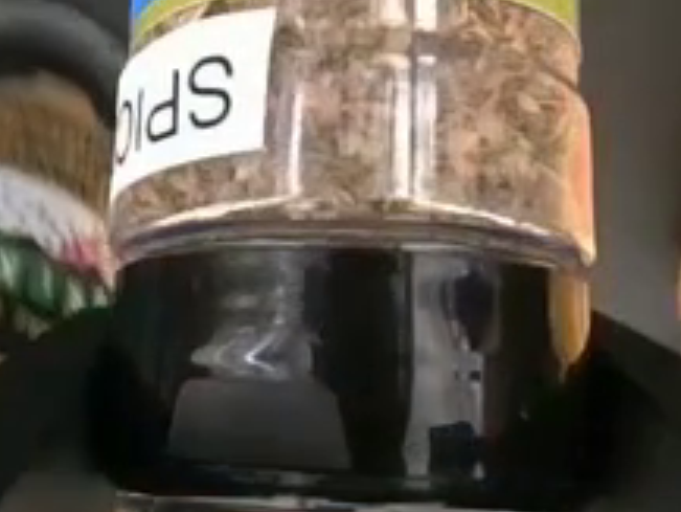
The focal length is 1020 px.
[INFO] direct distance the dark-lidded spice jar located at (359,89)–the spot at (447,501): 3.4 cm
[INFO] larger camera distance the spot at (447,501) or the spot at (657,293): The spot at (657,293)
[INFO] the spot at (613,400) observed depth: 8.9 cm
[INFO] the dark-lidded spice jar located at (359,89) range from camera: 8.4 cm
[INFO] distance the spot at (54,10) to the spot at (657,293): 17.4 cm
